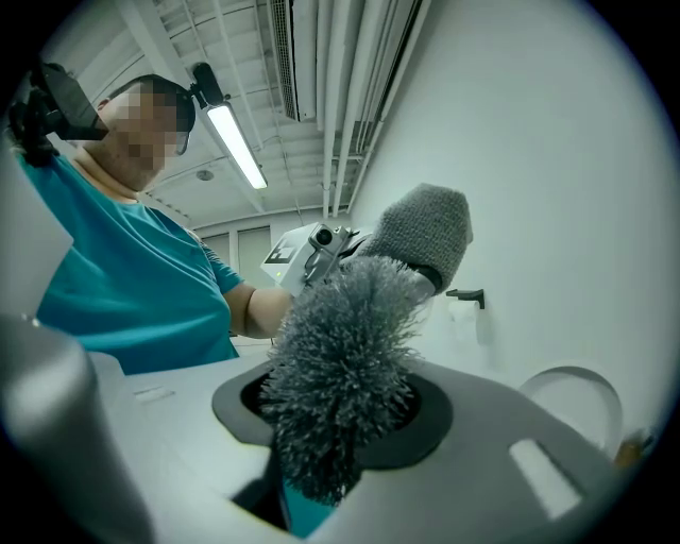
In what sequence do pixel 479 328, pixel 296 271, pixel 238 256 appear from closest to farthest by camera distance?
pixel 296 271 < pixel 479 328 < pixel 238 256

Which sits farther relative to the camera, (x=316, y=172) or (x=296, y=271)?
(x=316, y=172)

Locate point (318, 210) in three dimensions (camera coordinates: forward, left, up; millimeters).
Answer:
(3022, 379, 1090)

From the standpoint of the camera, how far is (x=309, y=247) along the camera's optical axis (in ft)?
0.572

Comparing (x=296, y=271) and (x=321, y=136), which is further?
(x=321, y=136)

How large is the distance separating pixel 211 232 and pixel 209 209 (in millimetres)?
703

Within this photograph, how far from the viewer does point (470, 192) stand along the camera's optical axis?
1.866 feet

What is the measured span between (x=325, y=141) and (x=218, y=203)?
208.0cm

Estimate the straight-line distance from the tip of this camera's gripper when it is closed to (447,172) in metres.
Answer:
0.976

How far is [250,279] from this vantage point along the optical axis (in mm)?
2790

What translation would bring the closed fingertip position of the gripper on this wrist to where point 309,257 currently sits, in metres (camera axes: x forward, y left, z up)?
(0.069, 0.024, 0.063)

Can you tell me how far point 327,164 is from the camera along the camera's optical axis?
5.214 ft

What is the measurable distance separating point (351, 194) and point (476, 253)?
233.9cm

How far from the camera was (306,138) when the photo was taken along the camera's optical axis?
5.145ft

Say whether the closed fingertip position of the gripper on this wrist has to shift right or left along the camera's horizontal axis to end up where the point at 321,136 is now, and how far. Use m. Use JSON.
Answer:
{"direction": "left", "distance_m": 0.183}

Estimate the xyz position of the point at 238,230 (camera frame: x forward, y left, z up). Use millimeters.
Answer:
(2888, 2001, 736)

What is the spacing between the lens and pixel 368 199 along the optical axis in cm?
191.0

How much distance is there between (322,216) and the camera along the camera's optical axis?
3011mm

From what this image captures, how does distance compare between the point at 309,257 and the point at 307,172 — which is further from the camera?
the point at 307,172

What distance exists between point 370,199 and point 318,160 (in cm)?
92.8

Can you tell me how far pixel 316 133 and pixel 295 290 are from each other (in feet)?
6.804

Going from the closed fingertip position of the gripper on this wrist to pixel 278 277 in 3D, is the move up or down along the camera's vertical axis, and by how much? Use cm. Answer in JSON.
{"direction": "up", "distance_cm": 4.1}

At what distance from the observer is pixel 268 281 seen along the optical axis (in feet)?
9.208

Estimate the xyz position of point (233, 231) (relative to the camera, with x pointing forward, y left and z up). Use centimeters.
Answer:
(282.0, 208.1, 70.5)

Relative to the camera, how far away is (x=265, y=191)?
2358 mm

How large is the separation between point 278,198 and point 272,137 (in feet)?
4.172

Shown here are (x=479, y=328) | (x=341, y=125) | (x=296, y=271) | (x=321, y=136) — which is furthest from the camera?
(x=321, y=136)
